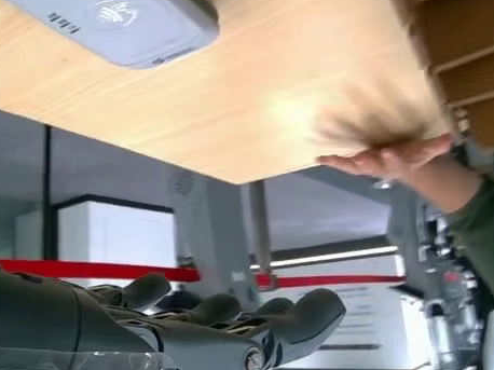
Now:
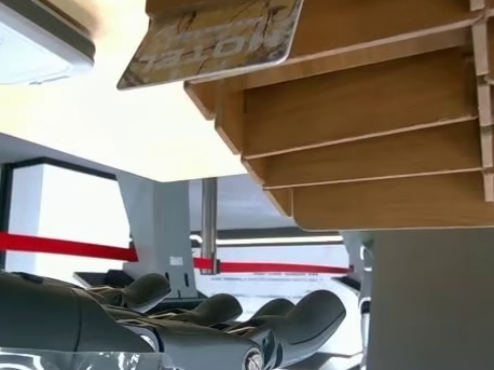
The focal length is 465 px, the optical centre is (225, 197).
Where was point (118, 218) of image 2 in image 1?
[169, 250]
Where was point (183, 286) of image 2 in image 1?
[247, 301]
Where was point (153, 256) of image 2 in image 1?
[215, 273]
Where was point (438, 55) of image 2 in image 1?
out of view
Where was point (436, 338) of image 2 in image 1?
out of view
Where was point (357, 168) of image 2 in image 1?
out of view
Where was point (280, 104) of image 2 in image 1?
[471, 6]
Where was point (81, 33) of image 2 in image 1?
[206, 0]
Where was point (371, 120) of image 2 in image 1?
out of view
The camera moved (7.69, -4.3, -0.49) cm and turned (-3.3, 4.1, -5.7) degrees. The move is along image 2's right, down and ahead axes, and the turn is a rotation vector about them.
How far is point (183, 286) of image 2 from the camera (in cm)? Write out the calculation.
Match in image 1: (247, 301)
Lens distortion: small
With the camera's turn undone = (247, 301) rotated by (3.3, -4.1, 5.7) degrees = (205, 273)
Disparity in x = 205 - 183 = 22 px
Pixels from centre = 205 - 225 = -20 px
Depth = (focal length * move right - pixels from centre * move ahead) / disparity = (465 * 7.69 - (-20) * (-0.49)) / 22 = (3575.85 - 9.8) / 22 = 3566.05 / 22 = 162.1 cm
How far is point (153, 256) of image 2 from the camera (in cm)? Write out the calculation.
Match in image 1: (215, 273)
Lens distortion: small
With the camera's turn undone = (215, 273) rotated by (3.3, -4.1, 5.7) degrees = (176, 243)
Disparity in x = 176 - 153 = 23 px
Pixels from centre = 176 - 225 = -49 px
Depth = (focal length * move right - pixels from centre * move ahead) / disparity = (465 * 7.69 - (-49) * (-0.49)) / 23 = (3575.85 - 24.01) / 23 = 3551.84 / 23 = 154.4 cm
